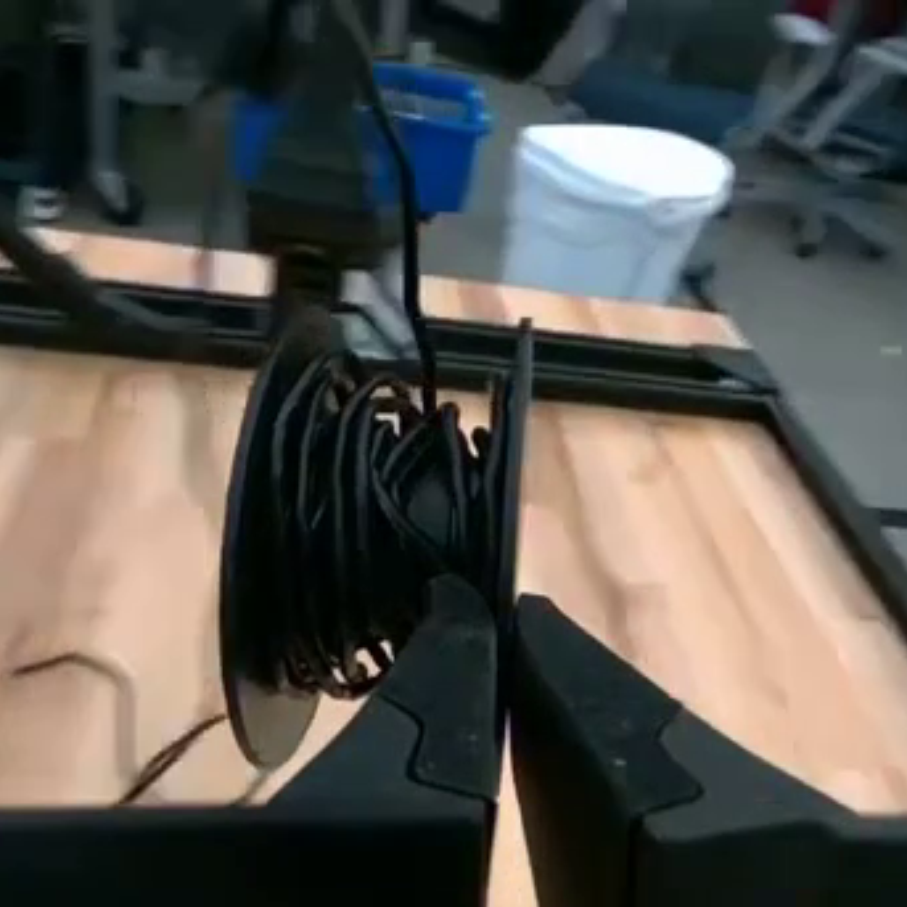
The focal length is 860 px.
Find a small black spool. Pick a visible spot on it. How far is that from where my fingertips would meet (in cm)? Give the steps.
Where the fingertips would meet: at (502, 625), depth ≈ 10.9 cm
Small black spool: at (371, 493), depth ≈ 13.1 cm
Ahead = object depth - fingertip depth = 13.1 - 10.9 = 2.2 cm
Right of the fingertips ≈ -1.8 cm
Down from the fingertips ≈ -1.6 cm
Distance = sqrt(ahead^2 + right^2 + down^2) = sqrt(2.2^2 + (-1.8)^2 + (-1.6)^2) = 3.3 cm
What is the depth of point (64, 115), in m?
2.265
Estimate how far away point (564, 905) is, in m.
0.076
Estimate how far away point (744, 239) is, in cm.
322.0
